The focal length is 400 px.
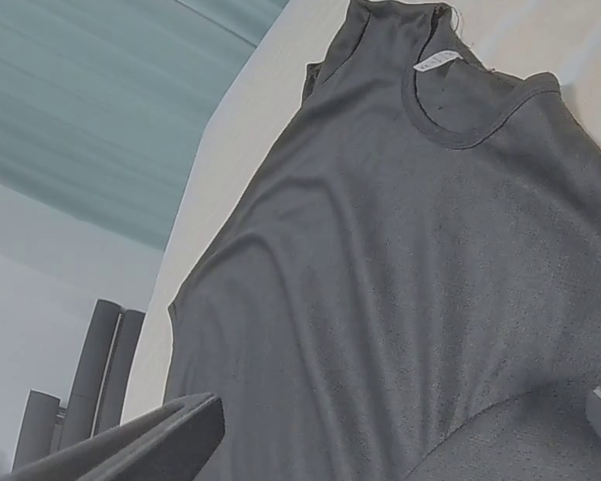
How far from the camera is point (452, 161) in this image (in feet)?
0.727

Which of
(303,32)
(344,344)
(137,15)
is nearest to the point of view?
(344,344)

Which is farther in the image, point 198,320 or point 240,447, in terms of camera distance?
point 198,320

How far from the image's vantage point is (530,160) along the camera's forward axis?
0.165 m

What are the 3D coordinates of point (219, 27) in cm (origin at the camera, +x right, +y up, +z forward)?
(-38.9, 91.1, 163.4)

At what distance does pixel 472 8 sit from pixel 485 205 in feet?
0.616

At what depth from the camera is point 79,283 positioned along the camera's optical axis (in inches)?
96.23

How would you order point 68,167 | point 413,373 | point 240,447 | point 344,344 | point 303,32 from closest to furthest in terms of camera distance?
1. point 413,373
2. point 344,344
3. point 240,447
4. point 303,32
5. point 68,167

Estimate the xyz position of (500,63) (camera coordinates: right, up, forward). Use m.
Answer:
(0.124, 0.113, 0.217)

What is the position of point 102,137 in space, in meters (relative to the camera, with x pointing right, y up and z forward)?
(-1.102, 0.533, 2.113)

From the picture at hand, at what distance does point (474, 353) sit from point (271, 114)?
0.594 m

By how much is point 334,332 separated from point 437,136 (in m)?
0.145

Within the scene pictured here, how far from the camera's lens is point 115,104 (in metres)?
1.955

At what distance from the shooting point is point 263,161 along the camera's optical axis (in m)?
0.552

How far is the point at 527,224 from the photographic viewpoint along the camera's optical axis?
160mm

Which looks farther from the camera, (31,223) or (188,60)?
(31,223)

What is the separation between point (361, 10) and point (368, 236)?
0.297 meters

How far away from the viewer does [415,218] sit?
0.766ft

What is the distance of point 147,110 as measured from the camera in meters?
1.981

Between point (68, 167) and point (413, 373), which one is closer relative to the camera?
point (413, 373)

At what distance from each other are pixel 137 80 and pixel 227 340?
5.937 feet

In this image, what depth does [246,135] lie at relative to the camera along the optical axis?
0.795 m

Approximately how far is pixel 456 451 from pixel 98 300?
2.682 m
